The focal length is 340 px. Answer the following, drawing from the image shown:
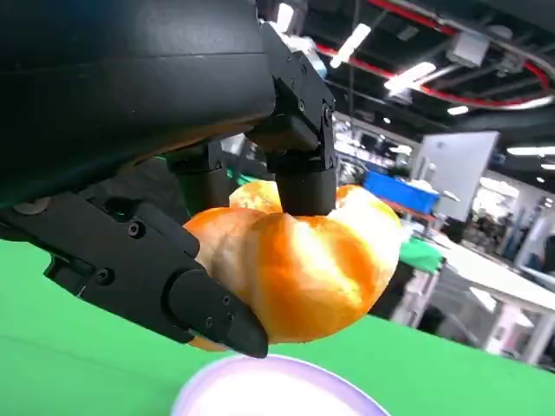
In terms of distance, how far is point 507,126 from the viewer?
5038mm

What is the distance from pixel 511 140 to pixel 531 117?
0.521m

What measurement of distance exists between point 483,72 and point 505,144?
1.377 meters

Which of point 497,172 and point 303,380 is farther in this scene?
point 497,172

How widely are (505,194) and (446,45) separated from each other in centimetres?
242.1

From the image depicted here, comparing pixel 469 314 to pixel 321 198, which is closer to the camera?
pixel 321 198

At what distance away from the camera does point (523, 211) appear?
4995 millimetres

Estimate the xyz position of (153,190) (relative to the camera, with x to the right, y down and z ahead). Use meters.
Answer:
(-0.379, -0.057, 1.010)

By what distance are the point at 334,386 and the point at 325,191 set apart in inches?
10.29

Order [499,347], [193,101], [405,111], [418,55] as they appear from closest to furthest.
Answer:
[193,101]
[499,347]
[418,55]
[405,111]

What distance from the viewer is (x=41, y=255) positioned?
1.390 feet

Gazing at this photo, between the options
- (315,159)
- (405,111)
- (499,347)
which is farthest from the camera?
(405,111)

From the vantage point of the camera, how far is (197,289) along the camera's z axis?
97 millimetres

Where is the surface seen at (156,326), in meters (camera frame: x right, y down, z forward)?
(-0.033, 0.031, 0.090)

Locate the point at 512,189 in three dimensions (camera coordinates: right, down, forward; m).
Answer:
(3.485, -0.305, 5.128)

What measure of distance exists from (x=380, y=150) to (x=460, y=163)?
452.6 centimetres

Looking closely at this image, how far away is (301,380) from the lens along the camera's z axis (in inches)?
12.87

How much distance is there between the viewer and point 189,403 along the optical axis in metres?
0.252

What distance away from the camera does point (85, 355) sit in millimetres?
288

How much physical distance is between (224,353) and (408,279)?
820 millimetres

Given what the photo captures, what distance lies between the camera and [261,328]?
11.9 centimetres

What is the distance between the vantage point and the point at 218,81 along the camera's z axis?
0.074m

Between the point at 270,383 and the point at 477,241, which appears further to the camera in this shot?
the point at 477,241
